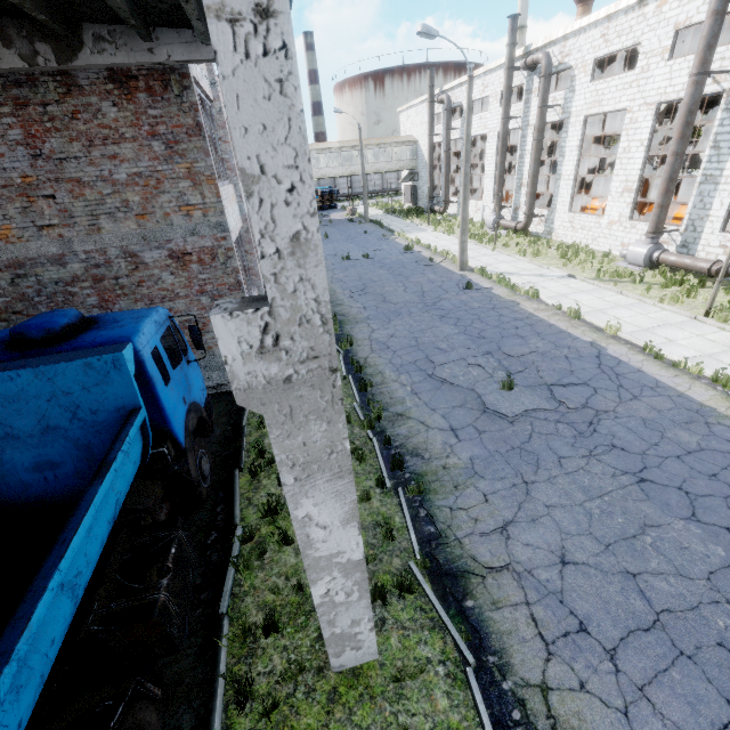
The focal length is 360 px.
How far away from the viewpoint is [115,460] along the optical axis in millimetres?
4102

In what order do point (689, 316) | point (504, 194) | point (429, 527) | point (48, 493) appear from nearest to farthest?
1. point (48, 493)
2. point (429, 527)
3. point (689, 316)
4. point (504, 194)

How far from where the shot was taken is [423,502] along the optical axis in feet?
22.1

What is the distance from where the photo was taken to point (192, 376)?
23.9 feet

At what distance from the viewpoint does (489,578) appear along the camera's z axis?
5.50m

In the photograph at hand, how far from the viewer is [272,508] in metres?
6.77

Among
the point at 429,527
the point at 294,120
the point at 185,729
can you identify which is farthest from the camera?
the point at 429,527

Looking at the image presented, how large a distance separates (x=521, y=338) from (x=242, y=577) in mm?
10702

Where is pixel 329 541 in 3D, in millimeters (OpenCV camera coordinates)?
(-343, 1683, 3486)

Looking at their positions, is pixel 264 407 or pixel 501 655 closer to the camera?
pixel 264 407

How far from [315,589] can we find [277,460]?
1.79 meters

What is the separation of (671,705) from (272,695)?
14.9 feet

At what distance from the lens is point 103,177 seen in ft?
26.2

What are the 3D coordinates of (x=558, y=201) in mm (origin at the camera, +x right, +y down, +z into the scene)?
(12588, -10657, 23766)

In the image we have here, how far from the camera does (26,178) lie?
25.3 feet

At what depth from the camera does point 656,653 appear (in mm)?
4547

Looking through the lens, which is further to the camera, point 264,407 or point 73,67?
point 73,67

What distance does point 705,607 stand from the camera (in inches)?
194

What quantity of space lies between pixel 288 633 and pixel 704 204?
21800 millimetres

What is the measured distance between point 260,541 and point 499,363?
8131mm

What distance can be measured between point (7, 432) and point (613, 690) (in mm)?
8092

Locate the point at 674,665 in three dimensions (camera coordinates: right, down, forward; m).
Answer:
(3.75, 3.64, 4.43)

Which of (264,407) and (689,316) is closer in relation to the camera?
(264,407)
